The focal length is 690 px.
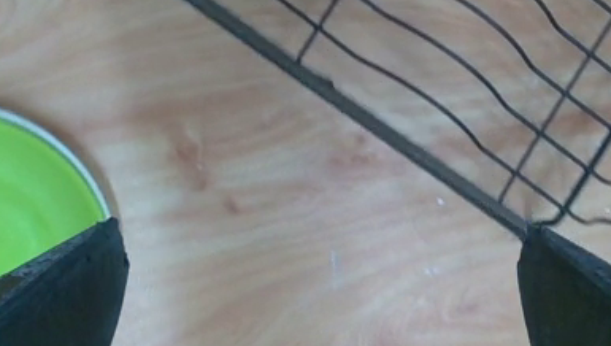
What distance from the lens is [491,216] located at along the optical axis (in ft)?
1.28

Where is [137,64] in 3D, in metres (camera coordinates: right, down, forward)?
(-0.084, -0.055, 0.347)

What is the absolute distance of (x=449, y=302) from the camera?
0.39 meters

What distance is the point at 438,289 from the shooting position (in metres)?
0.39

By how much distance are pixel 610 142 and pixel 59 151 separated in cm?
30.1

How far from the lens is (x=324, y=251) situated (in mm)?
374

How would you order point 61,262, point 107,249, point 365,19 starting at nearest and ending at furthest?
1. point 61,262
2. point 107,249
3. point 365,19

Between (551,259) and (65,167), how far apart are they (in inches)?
9.94

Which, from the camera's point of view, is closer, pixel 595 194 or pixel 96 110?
pixel 96 110

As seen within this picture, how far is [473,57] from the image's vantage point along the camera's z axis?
37.8cm

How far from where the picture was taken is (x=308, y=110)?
0.36m

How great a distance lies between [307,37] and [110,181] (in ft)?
0.41

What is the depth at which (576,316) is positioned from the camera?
116 mm

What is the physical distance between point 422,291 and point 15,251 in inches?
8.47

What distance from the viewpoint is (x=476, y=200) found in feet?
1.27

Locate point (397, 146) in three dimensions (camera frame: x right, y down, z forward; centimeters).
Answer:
(5.1, -1.5, 37.5)

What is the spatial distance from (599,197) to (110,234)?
339 mm

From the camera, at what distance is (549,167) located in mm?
394

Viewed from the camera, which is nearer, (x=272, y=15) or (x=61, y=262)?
(x=61, y=262)

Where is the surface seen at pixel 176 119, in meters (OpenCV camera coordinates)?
(-0.066, -0.027, 0.353)

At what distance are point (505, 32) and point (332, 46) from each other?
0.312 feet

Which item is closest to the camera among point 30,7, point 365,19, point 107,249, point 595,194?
point 107,249

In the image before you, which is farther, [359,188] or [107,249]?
[359,188]
